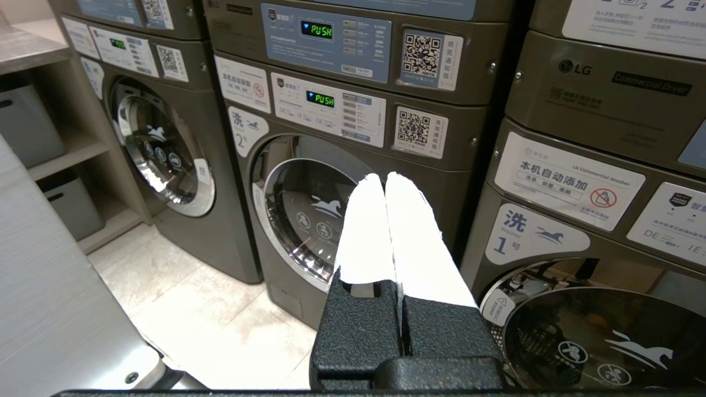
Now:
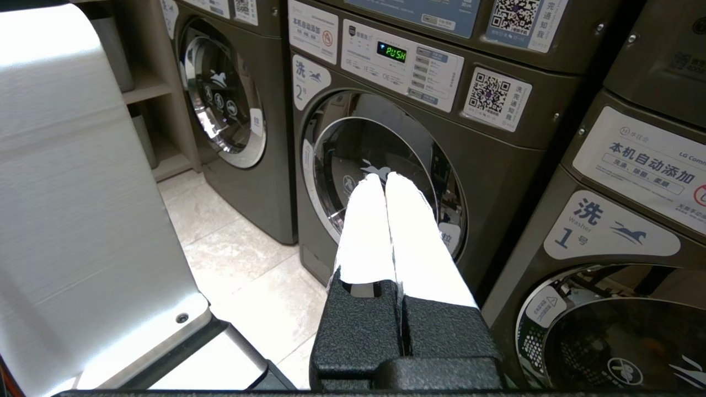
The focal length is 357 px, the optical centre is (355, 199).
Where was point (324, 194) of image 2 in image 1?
[281, 232]
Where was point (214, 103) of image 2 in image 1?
[156, 157]
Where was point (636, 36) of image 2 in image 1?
[521, 73]
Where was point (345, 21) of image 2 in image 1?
[272, 74]
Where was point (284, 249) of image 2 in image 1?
[251, 289]
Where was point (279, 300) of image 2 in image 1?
[254, 342]
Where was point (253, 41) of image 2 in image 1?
[187, 97]
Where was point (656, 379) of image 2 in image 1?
[597, 354]
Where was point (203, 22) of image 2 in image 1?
[131, 79]
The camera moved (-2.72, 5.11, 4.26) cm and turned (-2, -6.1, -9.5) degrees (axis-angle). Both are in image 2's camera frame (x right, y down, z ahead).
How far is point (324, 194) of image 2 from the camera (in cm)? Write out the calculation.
Match in image 1: (281, 232)
Lens distortion: small
Corrected for the turn = (281, 232) rotated by (2, 6.1, 9.5) degrees = (317, 210)
Disparity in y = 210 - 194 = 16 px
Pixels from centre = 210 - 199 = 11 px
Depth = (focal length * move down - pixels from centre * move ahead) / disparity = (357 * 5.11 - 11 * 4.26) / 16 = (1824.27 - 46.86) / 16 = 1777.41 / 16 = 111.1 cm
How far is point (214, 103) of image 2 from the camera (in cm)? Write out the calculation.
Match in image 1: (156, 157)
Lens distortion: small
Corrected for the turn = (156, 157) rotated by (2, 6.1, 9.5) degrees = (212, 119)
Disparity in y = 119 - 103 = 16 px
Pixels from centre = 119 - 199 = -80 px
Depth = (focal length * move down - pixels from centre * move ahead) / disparity = (357 * 5.11 - (-80) * 4.26) / 16 = (1824.27 - (-340.8)) / 16 = 2165.07 / 16 = 135.3 cm
